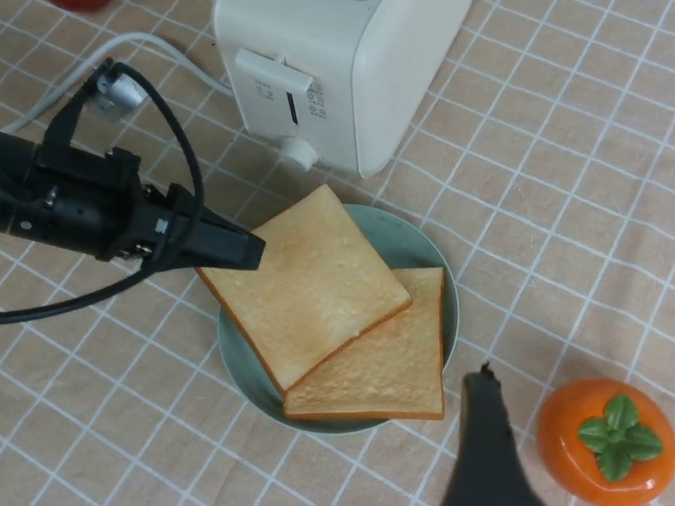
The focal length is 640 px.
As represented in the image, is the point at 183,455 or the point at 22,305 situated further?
the point at 22,305

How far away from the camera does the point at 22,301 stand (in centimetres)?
54.9

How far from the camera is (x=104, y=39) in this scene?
664 millimetres

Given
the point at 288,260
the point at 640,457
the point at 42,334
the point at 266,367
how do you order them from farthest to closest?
the point at 42,334
the point at 288,260
the point at 266,367
the point at 640,457

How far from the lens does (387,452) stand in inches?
18.25

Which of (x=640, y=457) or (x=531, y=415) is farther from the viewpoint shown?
(x=531, y=415)

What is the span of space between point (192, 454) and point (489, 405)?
0.425m

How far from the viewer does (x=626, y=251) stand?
50.8 centimetres

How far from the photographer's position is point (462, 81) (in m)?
0.595

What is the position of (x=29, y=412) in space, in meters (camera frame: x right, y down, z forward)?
(-0.241, 0.125, 0.508)

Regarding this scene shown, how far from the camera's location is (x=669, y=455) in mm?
393

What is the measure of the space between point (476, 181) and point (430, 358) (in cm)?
17.6

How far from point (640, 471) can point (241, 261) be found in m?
0.284

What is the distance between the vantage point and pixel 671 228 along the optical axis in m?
0.512

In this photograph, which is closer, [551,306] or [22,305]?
[551,306]

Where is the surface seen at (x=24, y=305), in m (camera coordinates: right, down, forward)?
(-0.262, 0.044, 0.548)

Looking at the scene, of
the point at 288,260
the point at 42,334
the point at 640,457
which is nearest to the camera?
the point at 640,457

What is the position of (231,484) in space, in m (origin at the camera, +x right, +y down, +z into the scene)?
(-0.077, 0.170, 0.468)

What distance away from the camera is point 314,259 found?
0.490 metres

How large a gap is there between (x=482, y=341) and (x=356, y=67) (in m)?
0.225

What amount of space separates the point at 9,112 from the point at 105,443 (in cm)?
34.7

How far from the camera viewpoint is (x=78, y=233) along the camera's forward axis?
38.3cm

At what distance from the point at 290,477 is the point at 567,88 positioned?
1.356 feet
